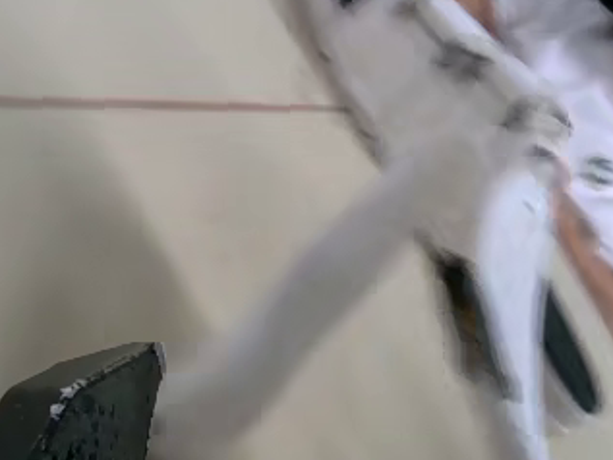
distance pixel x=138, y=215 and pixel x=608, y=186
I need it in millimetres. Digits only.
1058
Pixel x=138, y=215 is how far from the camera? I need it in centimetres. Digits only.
18.3
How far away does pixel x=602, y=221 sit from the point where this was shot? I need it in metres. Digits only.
1.110
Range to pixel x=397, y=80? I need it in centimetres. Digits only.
34.1
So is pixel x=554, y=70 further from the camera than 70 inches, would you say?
no
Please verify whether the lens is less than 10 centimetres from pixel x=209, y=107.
no
